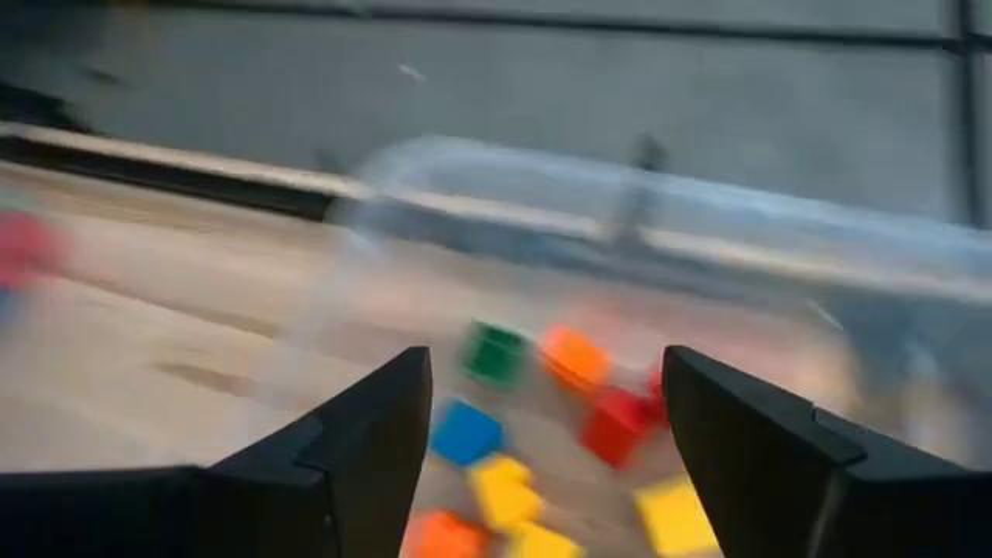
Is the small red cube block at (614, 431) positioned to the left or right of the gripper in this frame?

right

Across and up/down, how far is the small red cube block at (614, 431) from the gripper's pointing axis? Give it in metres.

right by 0.047m and down by 0.115m

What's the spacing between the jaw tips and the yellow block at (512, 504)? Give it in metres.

0.168m

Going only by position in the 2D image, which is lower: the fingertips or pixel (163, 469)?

pixel (163, 469)

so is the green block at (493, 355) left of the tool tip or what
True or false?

true

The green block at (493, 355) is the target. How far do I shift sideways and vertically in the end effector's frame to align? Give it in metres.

left by 0.018m and down by 0.091m

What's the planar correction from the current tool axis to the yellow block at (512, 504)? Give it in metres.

left by 0.008m and down by 0.136m

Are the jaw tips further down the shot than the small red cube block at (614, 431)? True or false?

false

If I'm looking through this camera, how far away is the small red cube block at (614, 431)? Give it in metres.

0.270m

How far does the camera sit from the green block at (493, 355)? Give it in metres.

0.299m

